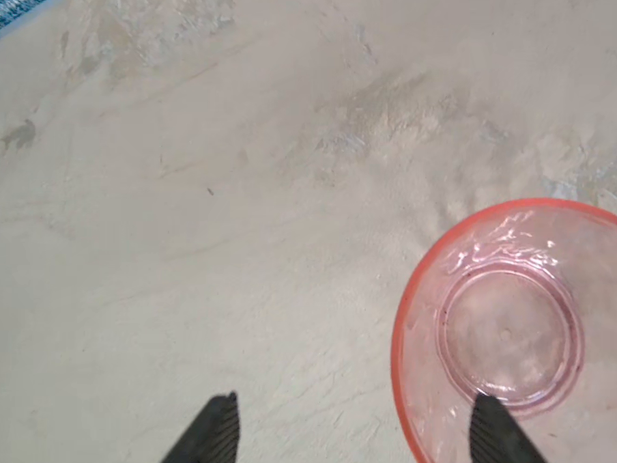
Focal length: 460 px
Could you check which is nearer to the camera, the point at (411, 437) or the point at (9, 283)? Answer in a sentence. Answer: Of the point at (411, 437) and the point at (9, 283), the one in front from the camera's view is the point at (411, 437).
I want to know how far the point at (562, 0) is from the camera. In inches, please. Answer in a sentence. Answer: The point at (562, 0) appears at a camera distance of 8.3 inches.
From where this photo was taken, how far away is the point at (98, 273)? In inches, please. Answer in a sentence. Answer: The point at (98, 273) appears at a camera distance of 10.5 inches.
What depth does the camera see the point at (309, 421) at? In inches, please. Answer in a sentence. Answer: The image puts the point at (309, 421) at a depth of 8.9 inches.
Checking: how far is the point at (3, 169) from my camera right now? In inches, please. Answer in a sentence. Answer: The point at (3, 169) is at a depth of 11.5 inches.
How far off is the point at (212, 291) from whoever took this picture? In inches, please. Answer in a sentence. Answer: Relative to the camera, the point at (212, 291) sits at a depth of 9.7 inches.
